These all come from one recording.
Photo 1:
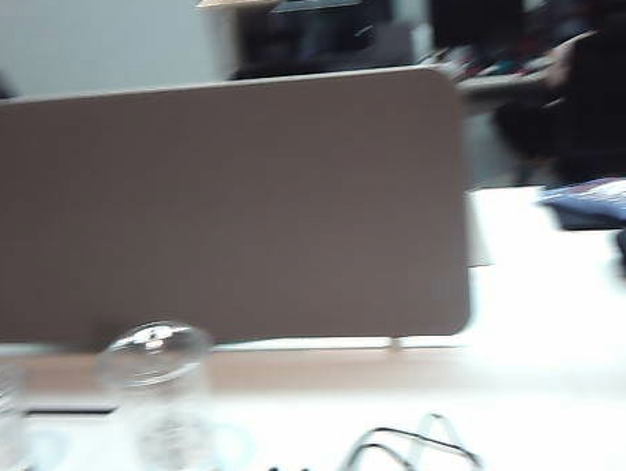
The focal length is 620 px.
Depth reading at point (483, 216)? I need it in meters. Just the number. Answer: 1.24
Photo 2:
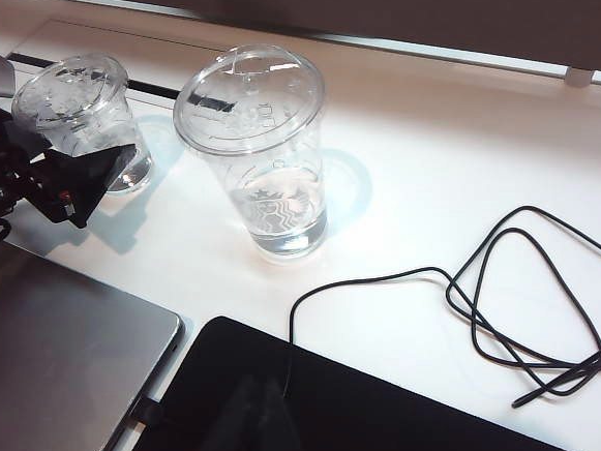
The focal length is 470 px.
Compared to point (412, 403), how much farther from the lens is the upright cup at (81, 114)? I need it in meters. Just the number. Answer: 0.07
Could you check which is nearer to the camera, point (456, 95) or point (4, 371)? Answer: point (4, 371)
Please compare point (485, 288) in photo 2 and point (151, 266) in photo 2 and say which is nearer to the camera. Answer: point (485, 288) in photo 2
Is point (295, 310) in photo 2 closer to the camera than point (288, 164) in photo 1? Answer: yes
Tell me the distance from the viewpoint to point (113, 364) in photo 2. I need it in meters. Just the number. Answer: 0.34
